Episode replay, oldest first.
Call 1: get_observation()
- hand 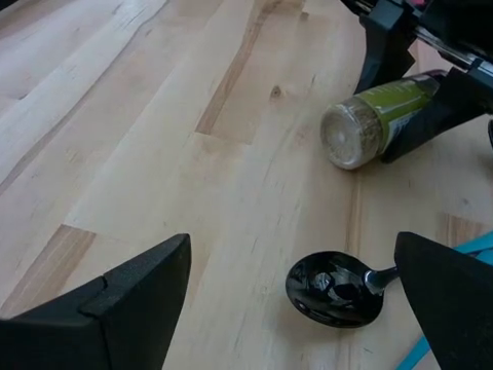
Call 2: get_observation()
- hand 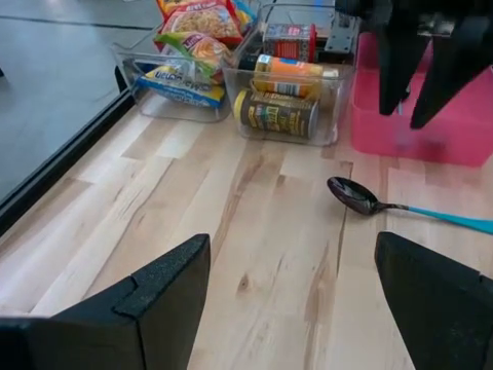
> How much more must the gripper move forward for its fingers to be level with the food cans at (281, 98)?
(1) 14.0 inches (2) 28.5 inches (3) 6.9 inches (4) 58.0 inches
1
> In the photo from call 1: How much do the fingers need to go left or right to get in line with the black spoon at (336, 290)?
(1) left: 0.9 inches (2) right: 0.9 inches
2
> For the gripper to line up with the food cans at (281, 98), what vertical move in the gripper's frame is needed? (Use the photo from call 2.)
Up: 0.7 inches
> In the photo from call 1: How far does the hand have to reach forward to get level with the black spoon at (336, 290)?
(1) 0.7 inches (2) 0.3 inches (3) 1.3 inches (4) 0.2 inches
3
